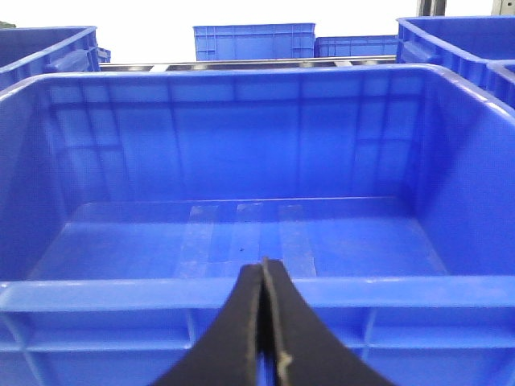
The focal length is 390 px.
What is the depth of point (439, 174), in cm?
37.5
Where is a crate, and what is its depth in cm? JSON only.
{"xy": [263, 40], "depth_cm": 120.0}
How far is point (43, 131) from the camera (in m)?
0.41
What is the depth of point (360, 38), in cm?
140.6
